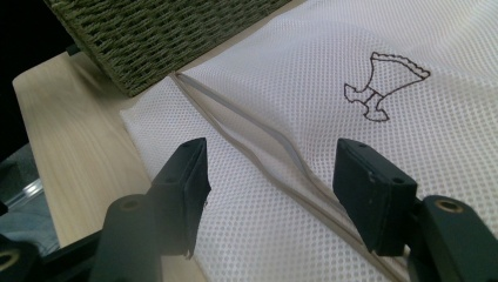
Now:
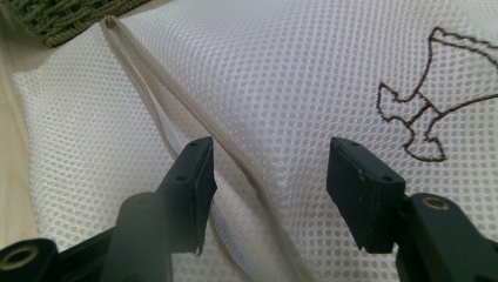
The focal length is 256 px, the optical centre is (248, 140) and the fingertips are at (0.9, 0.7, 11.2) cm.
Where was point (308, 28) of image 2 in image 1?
[299, 60]
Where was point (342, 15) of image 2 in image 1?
[317, 52]
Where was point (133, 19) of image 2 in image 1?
[189, 71]
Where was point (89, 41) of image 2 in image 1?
[165, 86]
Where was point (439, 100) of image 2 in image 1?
[381, 89]
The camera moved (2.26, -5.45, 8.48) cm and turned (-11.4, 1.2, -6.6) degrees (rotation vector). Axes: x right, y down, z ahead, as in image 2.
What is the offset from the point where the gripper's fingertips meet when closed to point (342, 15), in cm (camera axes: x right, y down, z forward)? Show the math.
Same point in image 1: (317, 52)
Lens distortion: small
With the camera's turn undone = (317, 52) rotated by (11.4, -1.2, 6.6) degrees = (331, 0)
Disparity in y = 0 - 15 = -15 px
Pixels from centre = 0 - 140 = -140 px
Depth = (focal length × move down - pixels from centre × move ahead) / disparity = (256 × (-5.45) - (-140) × 8.48) / (-15) = (-1395.2 - (-1187.2)) / (-15) = -208 / (-15) = 13.9 cm
Right of the camera = (x - centre x) × depth / focal length = (342 - 248) × 13.9 / 256 = 5.1 cm
Down from the camera = (y - centre y) × depth / focal length = (15 - 140) × 13.9 / 256 = -6.8 cm
From the fingertips = (right, down, depth) - fingertips = (5.1, -6.8, 13.9) - (0.9, 0.7, 11.2) = (4.2, -7.5, 2.7) cm
Between the fingers? no
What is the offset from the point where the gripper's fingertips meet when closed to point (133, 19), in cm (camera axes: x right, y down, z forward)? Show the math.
Same point in image 1: (189, 71)
Lens distortion: small
With the camera's turn undone = (189, 71) rotated by (11.4, -1.2, 6.6) degrees = (190, 5)
Disparity in x = 190 - 133 = 57 px
Pixels from centre = 190 - 248 = -58 px
Depth = (focal length × move right - pixels from centre × move ahead) / disparity = (256 × 2.26 - (-58) × 8.48) / 57 = (578.56 - (-491.84)) / 57 = 1070.4 / 57 = 18.8 cm
Right of the camera = (x - centre x) × depth / focal length = (133 - 248) × 18.8 / 256 = -8.4 cm
Down from the camera = (y - centre y) × depth / focal length = (19 - 140) × 18.8 / 256 = -8.9 cm
From the fingertips = (right, down, depth) - fingertips = (-8.4, -8.9, 18.8) - (0.9, 0.7, 11.2) = (-9.3, -9.6, 7.6) cm
Between the fingers? no
